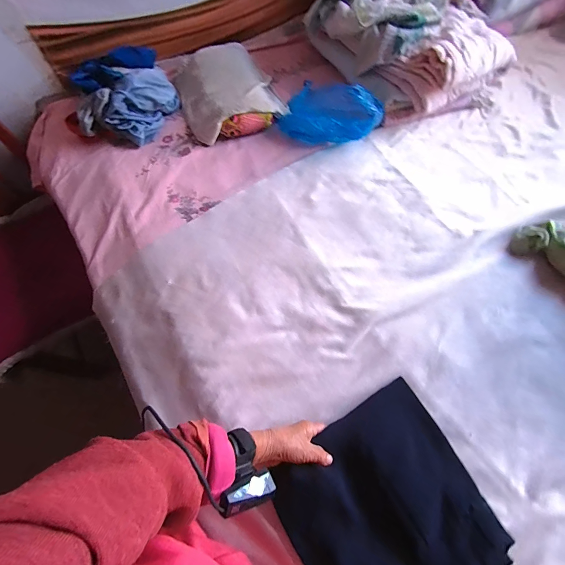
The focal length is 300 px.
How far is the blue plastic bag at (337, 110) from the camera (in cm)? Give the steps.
Edge pixels: (277, 119), (381, 121)
True size ≈ 27.5 cm
Apparent size = √((381 - 277)² + (121 - 119)²) = 104 px
Distance from the camera = focal length · true size / apparent size = 300 · 27.5 / 104 = 79.3 cm
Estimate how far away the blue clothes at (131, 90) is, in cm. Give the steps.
Edge pixels: (78, 105), (180, 105)
True size ≈ 26.8 cm
Apparent size = 180 - 78 = 102 px
Distance from the camera = focal length · true size / apparent size = 300 · 26.8 / 102 = 78.8 cm
